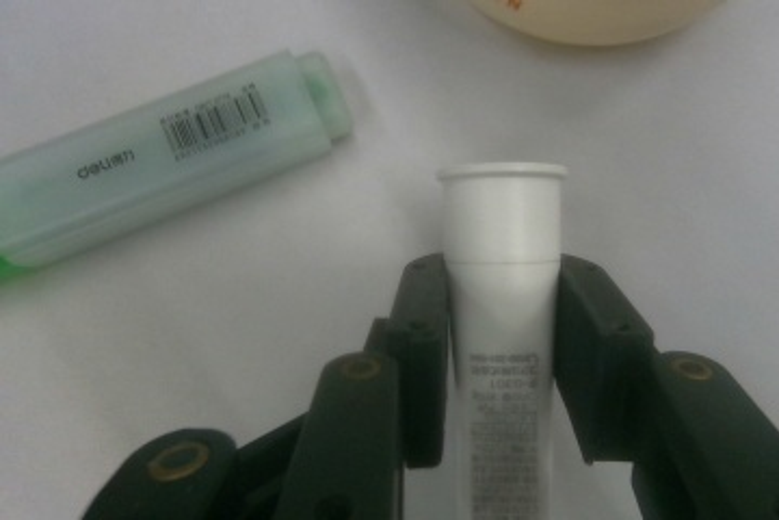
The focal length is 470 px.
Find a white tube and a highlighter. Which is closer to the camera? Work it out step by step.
White tube: at (500, 219), depth ≈ 7.2 cm
Highlighter: at (156, 159), depth ≈ 10.3 cm
Depths: 7.2 < 10.3
Closer to the camera: white tube
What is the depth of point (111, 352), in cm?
11.4
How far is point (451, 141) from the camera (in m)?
0.124
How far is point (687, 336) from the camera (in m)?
0.121
